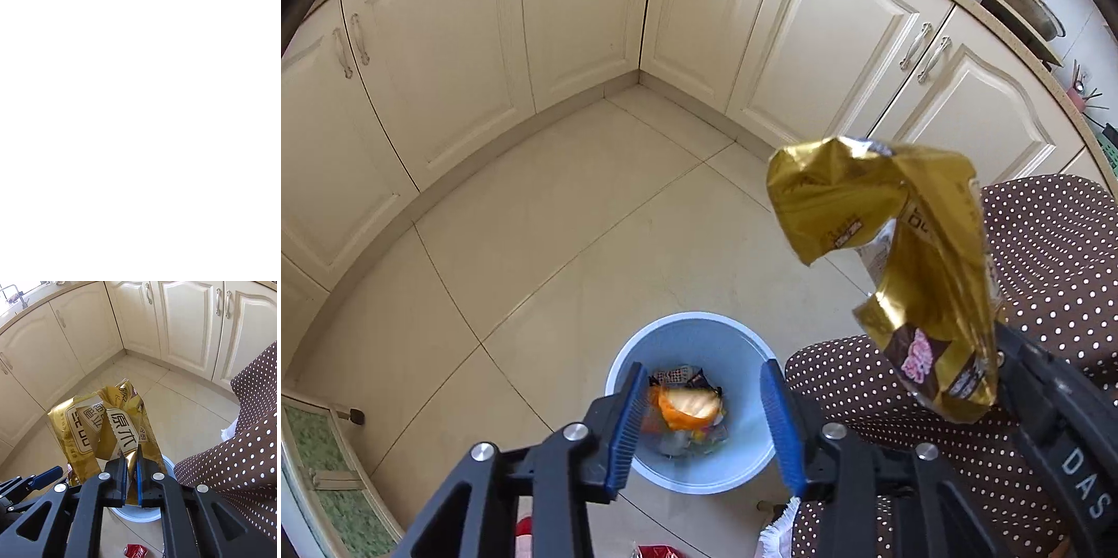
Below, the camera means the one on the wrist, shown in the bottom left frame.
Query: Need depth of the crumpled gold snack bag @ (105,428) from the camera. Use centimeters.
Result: I'd say 10.5 cm.
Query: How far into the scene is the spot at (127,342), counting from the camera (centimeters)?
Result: Somewhere near 109.5 cm.
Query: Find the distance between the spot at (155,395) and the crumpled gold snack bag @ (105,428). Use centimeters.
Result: Around 87.0 cm.
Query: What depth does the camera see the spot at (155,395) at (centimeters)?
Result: It's 94.8 cm away.
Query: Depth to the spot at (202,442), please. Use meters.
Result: The depth is 0.729 m.
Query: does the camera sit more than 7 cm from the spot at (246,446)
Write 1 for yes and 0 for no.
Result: 1
